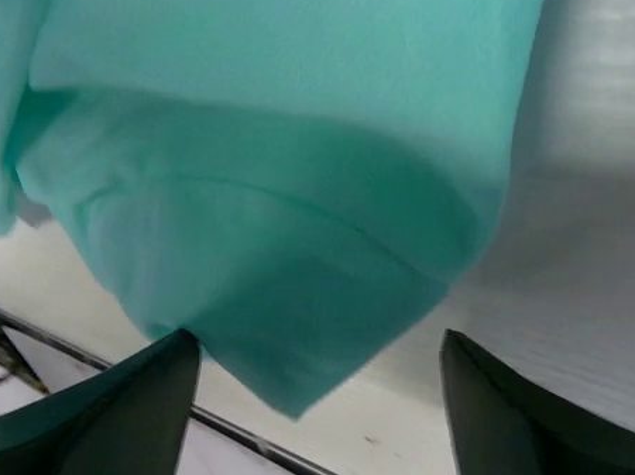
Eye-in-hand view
how far r the fingers from the teal cloth at 263,130
A) 11.0cm
B) 5.7cm
C) 21.1cm
D) 40.5cm
=> B
